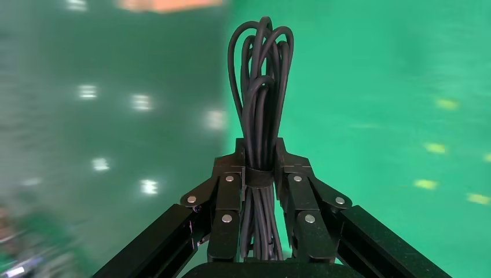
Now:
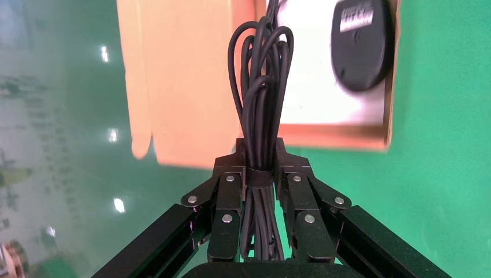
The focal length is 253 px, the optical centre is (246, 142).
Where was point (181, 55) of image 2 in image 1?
out of view
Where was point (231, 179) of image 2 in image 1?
on the gripper
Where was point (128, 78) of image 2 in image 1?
out of view
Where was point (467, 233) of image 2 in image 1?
[420, 23]
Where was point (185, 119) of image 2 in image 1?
out of view
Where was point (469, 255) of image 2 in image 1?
[420, 43]
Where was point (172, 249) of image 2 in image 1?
on the gripper
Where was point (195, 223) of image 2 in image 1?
on the gripper
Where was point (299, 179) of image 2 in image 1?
on the gripper
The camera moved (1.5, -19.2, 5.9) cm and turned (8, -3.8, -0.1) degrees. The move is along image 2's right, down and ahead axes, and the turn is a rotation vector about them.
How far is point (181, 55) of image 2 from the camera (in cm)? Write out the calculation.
Same point in image 1: out of view, so can't triangulate
Estimated depth ≈ 35.9 cm
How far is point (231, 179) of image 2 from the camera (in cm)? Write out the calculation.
Same point in image 1: it moves with the camera, so can't triangulate
Estimated depth ≈ 12.3 cm
